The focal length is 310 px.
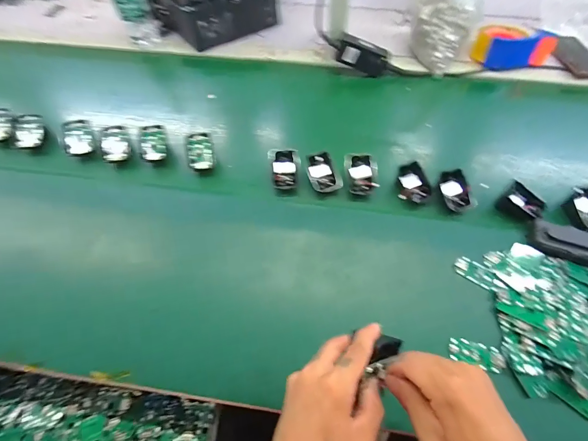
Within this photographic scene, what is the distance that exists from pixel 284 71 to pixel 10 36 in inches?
31.96

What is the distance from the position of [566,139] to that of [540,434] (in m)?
0.687

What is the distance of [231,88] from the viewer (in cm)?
87.9

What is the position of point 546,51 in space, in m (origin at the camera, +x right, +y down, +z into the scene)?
(0.551, -0.368, 0.663)

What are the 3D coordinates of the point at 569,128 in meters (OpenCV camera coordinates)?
(0.691, -0.231, 0.758)

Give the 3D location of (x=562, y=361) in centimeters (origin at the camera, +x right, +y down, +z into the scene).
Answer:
(33.2, 17.5, 36.8)

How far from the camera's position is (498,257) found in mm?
447

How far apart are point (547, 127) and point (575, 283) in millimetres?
552

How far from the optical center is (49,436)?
0.440 meters

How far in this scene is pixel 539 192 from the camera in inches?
20.45

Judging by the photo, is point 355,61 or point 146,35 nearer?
point 355,61

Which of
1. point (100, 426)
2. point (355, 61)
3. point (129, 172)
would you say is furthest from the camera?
point (355, 61)

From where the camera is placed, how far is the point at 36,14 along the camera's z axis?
923 millimetres

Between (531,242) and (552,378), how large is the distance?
0.610 ft

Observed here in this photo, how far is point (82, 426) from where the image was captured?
451mm

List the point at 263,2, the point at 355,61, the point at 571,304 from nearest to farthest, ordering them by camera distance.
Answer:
the point at 571,304 → the point at 355,61 → the point at 263,2

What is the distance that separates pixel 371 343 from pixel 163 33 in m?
0.911

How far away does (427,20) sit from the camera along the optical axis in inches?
26.15

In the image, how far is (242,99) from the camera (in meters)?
0.883

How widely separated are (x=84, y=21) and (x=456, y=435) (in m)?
1.251

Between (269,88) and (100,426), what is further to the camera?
(269,88)

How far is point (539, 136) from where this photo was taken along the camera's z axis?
80.3 centimetres

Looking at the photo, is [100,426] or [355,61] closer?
[100,426]
